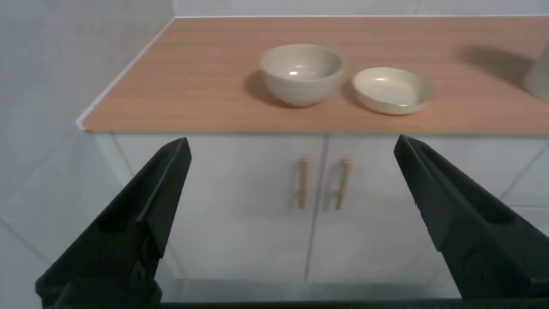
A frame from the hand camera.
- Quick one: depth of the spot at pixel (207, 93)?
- 51.8 centimeters
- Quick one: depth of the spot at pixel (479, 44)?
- 73.0 centimeters
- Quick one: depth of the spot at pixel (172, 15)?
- 83.2 centimeters
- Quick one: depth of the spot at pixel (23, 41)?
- 37.9 centimeters
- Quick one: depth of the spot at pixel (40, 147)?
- 40.6 centimeters
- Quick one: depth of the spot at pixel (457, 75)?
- 58.3 centimeters
